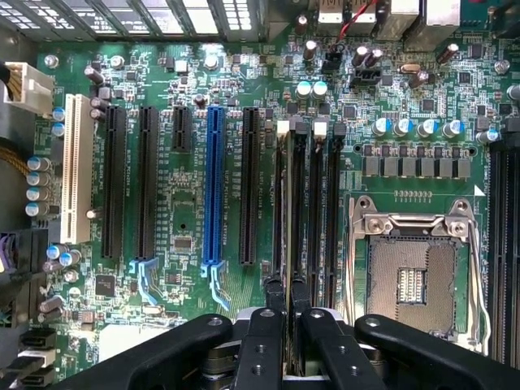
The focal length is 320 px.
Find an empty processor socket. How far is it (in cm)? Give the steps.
Pixel: (414, 277)
Edge pixels: (369, 281), (451, 285)
Size in the image = √((451 - 369)² + (285 - 281)²) = 82 px
True size ≈ 4.8 cm
Distance from the camera = focal length × true size / size in the image = 320 × 4.8 / 82 = 18.7 cm
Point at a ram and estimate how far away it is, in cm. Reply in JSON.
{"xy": [286, 204], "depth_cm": 18.8}
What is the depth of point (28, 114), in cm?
19.7
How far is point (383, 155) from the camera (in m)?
0.189
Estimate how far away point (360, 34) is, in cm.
18.9
